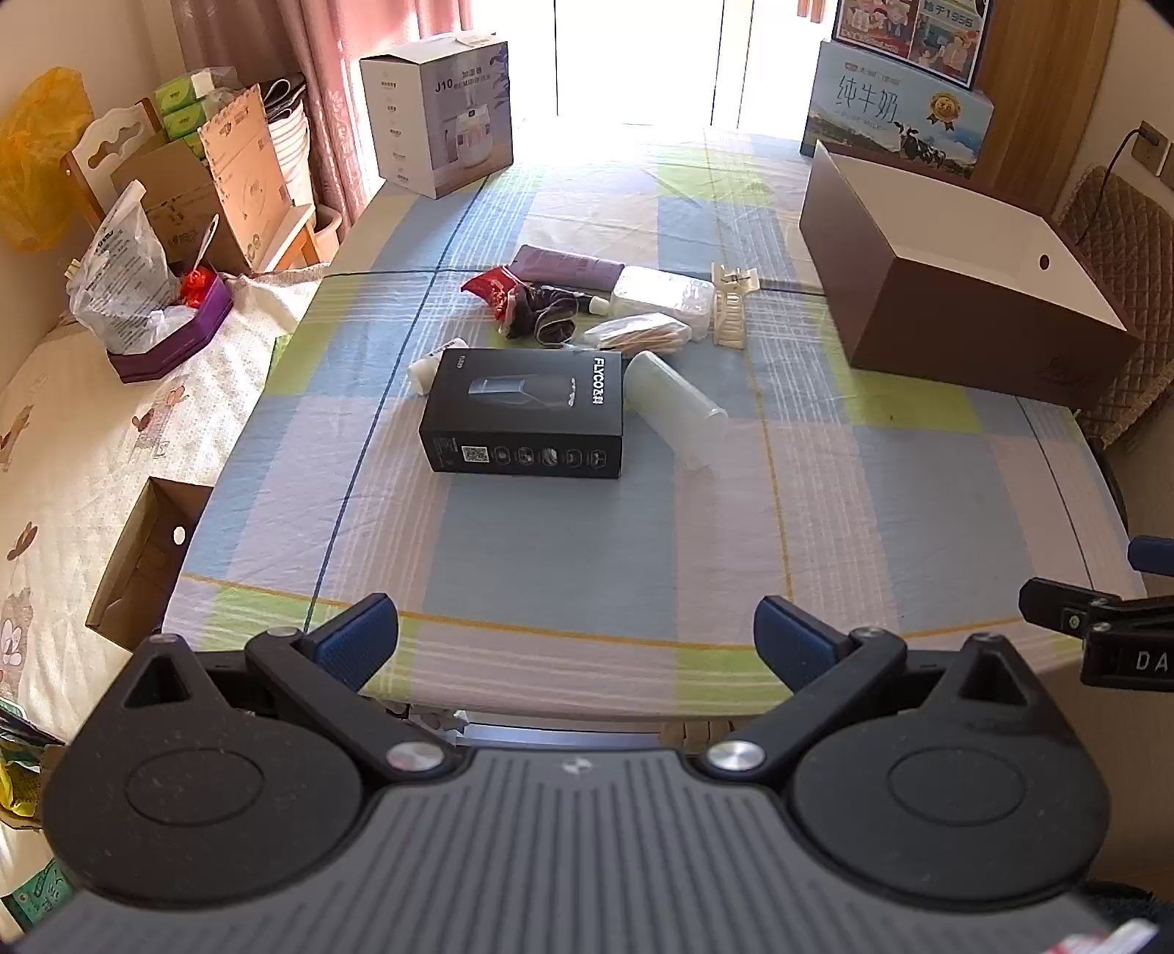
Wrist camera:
> checking depth order, the cream plastic rack or the white carton nearer the camera?
the cream plastic rack
> Does a 20 cm opening suffice to grasp the black box across its width? Yes or no?
yes
> closest to cam between the black box and the dark crumpled cloth?
the black box
> Guess how far the table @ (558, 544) is from the lens. Answer in cm.
34 cm
> Judging from the image, how far is the dark crumpled cloth @ (547, 314) from the purple pouch @ (563, 266)? Answer in cm.
10 cm
> How far away from the viewer does the purple pouch sit? Answer in cm.
49 cm
> longest dimension the black box
Answer in cm.
13 cm
